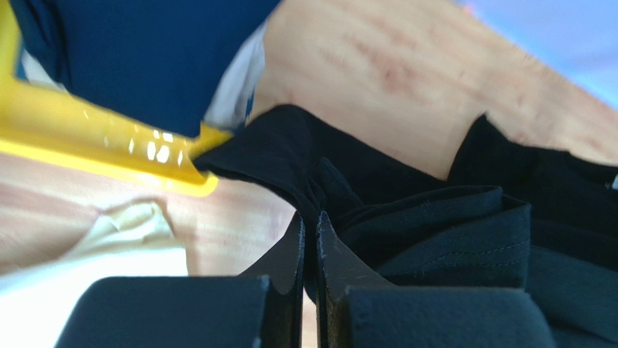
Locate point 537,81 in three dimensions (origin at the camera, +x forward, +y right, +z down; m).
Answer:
(0.589, 0.425, -0.182)

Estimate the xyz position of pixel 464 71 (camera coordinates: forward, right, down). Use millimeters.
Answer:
(526, 255, -178)

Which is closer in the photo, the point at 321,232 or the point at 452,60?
the point at 321,232

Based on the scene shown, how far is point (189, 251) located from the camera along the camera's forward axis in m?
0.407

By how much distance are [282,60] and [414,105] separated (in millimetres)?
223

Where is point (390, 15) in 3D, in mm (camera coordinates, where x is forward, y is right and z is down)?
(466, 116, -243)

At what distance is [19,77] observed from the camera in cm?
31.3

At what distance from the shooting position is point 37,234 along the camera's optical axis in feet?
1.135

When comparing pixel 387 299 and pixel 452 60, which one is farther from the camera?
pixel 452 60

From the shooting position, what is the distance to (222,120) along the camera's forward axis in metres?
0.321

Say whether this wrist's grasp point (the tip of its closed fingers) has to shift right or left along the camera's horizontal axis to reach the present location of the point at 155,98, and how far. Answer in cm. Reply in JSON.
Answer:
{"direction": "left", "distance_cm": 15.3}

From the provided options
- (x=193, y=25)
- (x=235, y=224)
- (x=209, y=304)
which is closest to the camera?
(x=209, y=304)

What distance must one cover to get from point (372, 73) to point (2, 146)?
0.431 meters

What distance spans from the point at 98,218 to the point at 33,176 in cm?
7.8

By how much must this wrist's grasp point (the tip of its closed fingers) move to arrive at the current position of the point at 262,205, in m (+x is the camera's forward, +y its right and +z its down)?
(0.284, -0.070, 0.020)

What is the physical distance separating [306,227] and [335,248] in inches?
1.00

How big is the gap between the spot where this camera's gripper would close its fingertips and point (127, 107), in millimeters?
261

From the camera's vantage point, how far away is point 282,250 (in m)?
0.096

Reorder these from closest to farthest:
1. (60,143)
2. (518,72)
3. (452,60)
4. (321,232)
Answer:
(321,232), (60,143), (452,60), (518,72)

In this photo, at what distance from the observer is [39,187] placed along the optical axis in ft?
1.124

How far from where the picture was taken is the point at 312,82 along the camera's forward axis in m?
0.436

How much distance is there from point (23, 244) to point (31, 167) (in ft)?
0.279

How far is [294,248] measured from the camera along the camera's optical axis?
0.098 meters

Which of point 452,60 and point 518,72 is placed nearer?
point 452,60

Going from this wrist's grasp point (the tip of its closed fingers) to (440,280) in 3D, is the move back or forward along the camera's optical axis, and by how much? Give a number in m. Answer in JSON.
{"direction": "forward", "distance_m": 0.093}

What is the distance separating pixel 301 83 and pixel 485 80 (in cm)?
34.2

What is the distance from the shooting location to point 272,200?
43.9 cm
